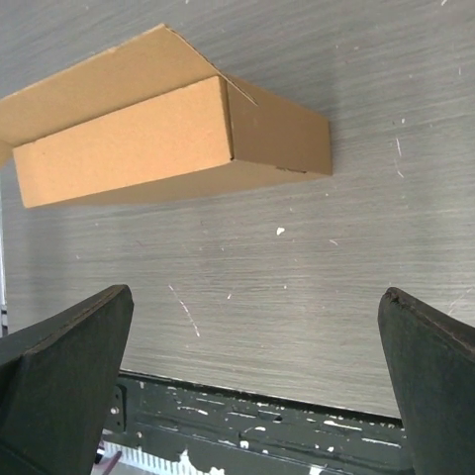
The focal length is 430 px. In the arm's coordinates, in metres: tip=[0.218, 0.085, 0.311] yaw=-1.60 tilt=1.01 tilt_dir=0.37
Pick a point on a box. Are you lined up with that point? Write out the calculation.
Box: pixel (138, 129)
Going straight down, the gripper lands at: (422, 267)
Offset right in the picture ≈ -0.173 m
Offset up in the picture ≈ 0.110 m
Picture right, in the arm's axes = (cos(yaw), sin(yaw)) = (cos(-1.60), sin(-1.60)) = (-0.029, -1.000)
Picture up, in the arm's axes = (-sin(yaw), cos(yaw)) = (1.000, -0.029)
Move = offset right * picture right + offset up * picture up = -0.173 * (-0.029, -1.000) + 0.110 * (1.000, -0.029) = (0.115, 0.170) m
Goal = tip + move = (0.218, 0.085) + (0.115, 0.170) = (0.333, 0.255) m
Length of the move = sqrt(0.115^2 + 0.170^2) = 0.205 m
Lined up (within 0.02 m)? 0.205 >= 0.02, so no
